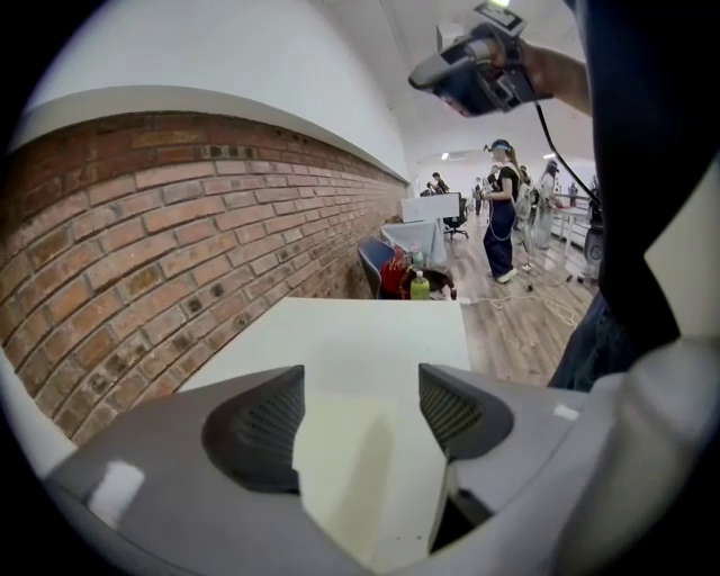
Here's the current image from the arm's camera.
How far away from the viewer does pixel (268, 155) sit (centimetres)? 51.6
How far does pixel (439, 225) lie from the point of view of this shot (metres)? 1.707
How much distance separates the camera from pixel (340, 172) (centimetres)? 102.9
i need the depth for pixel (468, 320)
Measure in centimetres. 123.4
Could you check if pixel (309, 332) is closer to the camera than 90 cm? Yes
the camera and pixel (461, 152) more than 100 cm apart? Yes
